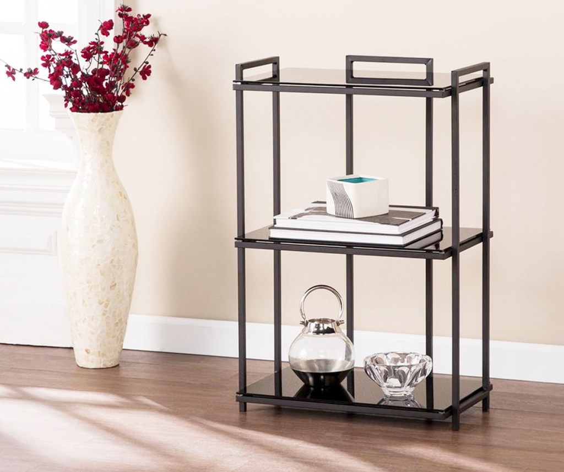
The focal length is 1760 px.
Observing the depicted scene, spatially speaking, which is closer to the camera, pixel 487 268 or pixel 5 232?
pixel 487 268

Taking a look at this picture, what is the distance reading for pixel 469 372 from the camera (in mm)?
5515

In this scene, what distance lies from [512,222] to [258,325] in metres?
0.98

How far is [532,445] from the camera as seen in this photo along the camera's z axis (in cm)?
451

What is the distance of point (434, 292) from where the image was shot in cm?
553

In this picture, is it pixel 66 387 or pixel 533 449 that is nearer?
pixel 533 449

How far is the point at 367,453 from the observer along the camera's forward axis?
14.6 feet

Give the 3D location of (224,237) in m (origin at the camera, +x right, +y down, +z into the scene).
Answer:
(-0.19, 0.00, 5.86)

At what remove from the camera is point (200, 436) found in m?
4.67

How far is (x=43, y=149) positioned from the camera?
6.22m

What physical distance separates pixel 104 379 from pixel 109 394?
0.85 feet

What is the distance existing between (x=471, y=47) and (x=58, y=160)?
164 cm

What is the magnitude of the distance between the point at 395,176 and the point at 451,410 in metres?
1.02

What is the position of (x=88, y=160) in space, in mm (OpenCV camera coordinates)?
(-610, -239, 5559)

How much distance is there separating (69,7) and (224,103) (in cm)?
73

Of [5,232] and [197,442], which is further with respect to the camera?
[5,232]

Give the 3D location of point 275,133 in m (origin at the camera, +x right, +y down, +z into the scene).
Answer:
(-0.02, -0.30, 5.16)

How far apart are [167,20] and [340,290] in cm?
105

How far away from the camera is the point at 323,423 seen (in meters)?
4.81

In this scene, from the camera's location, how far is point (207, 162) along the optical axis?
583cm

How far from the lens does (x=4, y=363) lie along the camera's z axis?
581 centimetres
